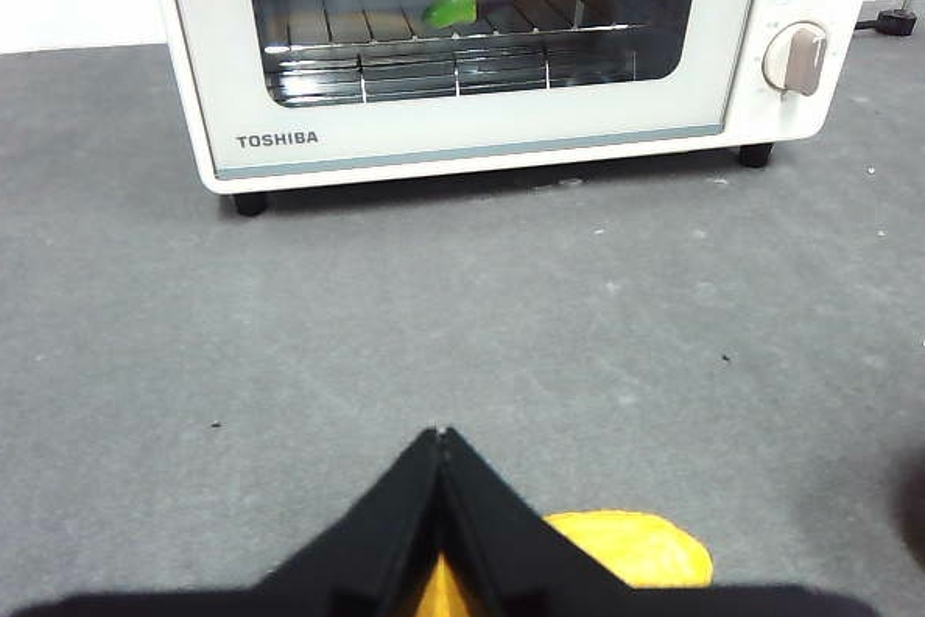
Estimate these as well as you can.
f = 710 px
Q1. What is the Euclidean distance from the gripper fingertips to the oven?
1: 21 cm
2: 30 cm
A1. 2: 30 cm

